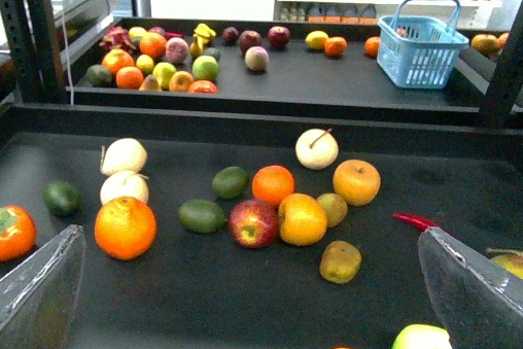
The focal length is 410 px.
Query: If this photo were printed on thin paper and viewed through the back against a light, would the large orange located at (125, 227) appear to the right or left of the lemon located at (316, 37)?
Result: right
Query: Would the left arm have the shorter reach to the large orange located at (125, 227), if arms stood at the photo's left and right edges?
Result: yes
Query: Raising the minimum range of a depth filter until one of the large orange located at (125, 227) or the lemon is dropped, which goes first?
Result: the large orange
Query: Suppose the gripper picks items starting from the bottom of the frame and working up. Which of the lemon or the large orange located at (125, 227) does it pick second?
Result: the lemon
